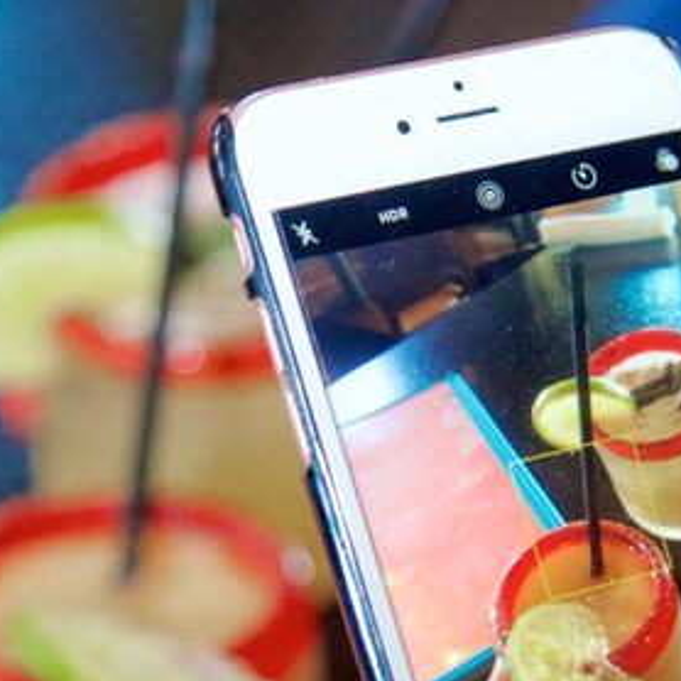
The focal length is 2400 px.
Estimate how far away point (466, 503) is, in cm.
35.1
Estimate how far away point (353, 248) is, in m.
0.355
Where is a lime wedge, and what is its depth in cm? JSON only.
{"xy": [145, 677], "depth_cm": 45.2}
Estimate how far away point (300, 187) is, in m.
0.356
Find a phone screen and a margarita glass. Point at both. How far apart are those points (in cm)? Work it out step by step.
Phone screen: at (586, 552), depth ≈ 35.2 cm
Margarita glass: at (199, 356), depth ≈ 48.4 cm
Gap across the image ≈ 8.0 cm
Depth gap = 48.4 - 35.2 = 13.2 cm
Distance = √(gap across the image² + depth gap²) = √(8.0² + 13.2²) = 15.4 cm
